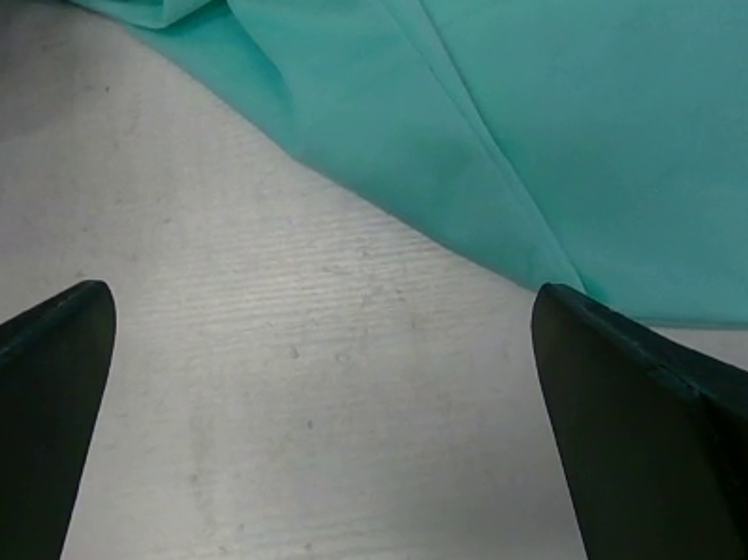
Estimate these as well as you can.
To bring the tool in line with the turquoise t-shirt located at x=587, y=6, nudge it right.
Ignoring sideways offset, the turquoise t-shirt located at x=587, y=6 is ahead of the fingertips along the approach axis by 15.5 centimetres.
